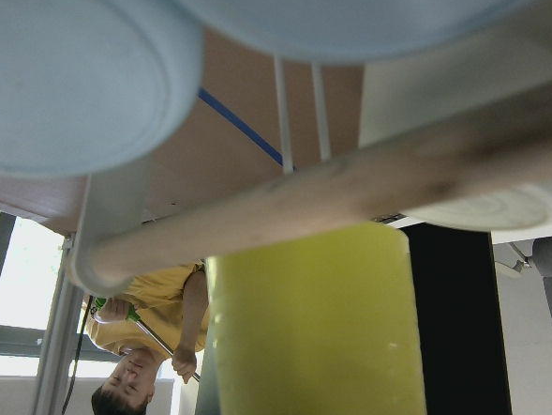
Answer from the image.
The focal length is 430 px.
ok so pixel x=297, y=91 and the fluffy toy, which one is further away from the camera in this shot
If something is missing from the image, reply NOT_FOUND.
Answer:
NOT_FOUND
